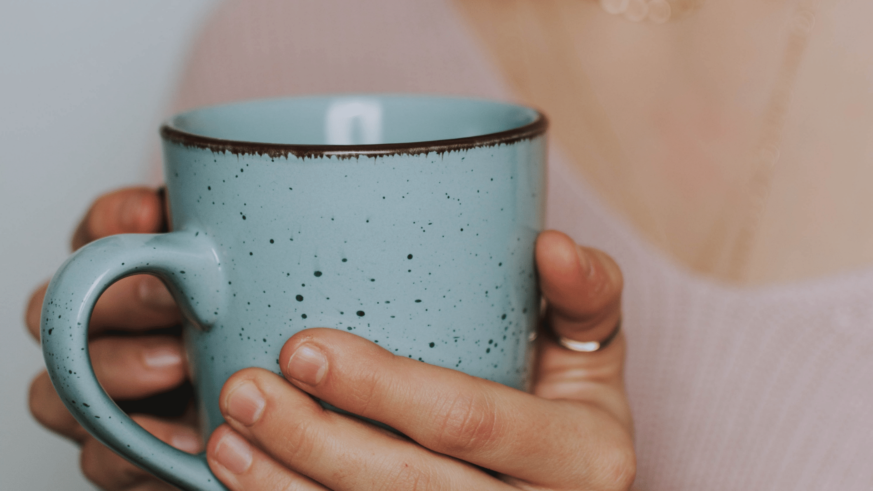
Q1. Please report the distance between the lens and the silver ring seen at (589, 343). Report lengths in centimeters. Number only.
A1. 22.0

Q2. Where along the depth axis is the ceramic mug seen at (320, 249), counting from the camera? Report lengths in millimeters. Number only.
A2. 146

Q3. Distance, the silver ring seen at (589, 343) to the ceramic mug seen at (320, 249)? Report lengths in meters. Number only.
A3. 0.105

